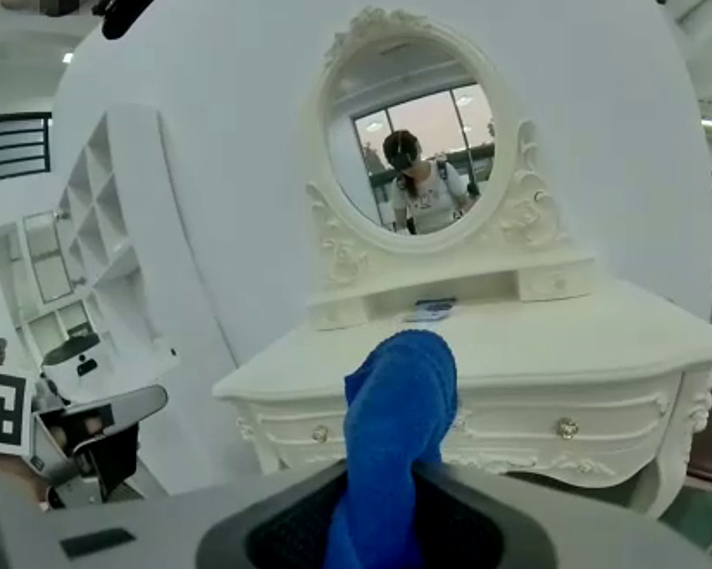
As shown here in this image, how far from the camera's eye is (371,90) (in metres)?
0.684

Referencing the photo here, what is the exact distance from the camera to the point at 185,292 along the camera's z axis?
1017mm

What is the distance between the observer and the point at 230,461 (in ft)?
3.123

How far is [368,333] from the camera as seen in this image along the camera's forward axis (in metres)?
0.603

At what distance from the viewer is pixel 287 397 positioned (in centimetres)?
41.7

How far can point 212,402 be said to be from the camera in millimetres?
990

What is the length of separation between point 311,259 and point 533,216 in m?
0.657

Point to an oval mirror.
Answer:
(416, 159)

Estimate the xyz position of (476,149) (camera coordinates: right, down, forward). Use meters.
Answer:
(0.305, -0.364, 0.618)

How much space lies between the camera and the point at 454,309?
59.4cm

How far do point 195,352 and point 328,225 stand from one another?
2.553ft

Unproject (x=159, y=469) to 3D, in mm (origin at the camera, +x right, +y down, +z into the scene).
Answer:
(-740, 633, 682)

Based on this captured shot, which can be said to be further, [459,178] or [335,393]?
[459,178]

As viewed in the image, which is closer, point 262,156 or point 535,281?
point 535,281

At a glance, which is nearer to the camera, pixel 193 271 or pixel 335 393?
pixel 335 393

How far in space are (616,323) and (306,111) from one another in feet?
2.975

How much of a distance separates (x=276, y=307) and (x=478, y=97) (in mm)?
924

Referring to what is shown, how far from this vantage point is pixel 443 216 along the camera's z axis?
2.270 ft
